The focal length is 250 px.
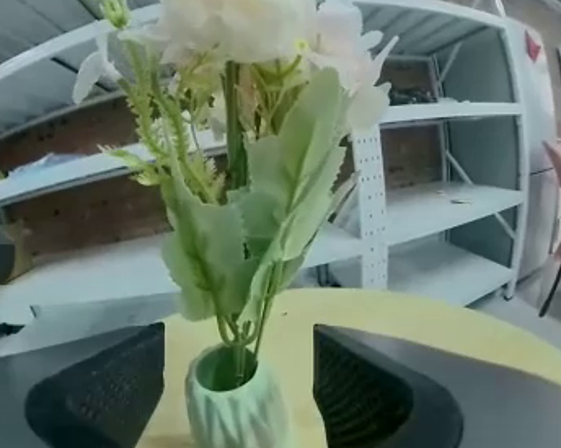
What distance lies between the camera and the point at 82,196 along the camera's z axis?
1.153 metres

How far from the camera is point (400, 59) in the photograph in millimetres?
1335

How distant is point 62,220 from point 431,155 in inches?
95.54

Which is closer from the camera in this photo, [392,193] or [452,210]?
[452,210]

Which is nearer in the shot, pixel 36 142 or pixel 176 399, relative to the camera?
pixel 176 399

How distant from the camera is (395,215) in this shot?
1040 millimetres

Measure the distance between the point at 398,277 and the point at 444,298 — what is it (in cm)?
28.4

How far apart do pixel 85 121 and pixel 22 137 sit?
482mm

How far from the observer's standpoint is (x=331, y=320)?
0.314m

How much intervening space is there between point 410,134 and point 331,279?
1.050 metres

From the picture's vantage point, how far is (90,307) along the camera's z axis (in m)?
1.262

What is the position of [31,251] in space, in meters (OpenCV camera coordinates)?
(-1.615, 0.213, 1.129)

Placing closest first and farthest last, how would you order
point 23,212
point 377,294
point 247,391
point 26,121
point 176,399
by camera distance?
point 247,391 < point 176,399 < point 377,294 < point 26,121 < point 23,212

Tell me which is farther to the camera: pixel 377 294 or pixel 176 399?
pixel 377 294

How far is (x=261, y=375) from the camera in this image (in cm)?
10.4

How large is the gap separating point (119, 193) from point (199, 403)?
4.730 ft

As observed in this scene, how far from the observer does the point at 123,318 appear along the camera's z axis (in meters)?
1.157

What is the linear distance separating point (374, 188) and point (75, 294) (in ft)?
3.627

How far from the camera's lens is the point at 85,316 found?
45.74 inches

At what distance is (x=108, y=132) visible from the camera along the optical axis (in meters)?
1.105

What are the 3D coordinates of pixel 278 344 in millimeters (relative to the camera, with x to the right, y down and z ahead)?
(0, 145, 284)

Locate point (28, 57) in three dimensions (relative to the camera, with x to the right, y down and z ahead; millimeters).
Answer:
(-777, -533, 431)

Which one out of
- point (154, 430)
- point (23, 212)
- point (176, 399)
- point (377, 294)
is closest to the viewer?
point (154, 430)
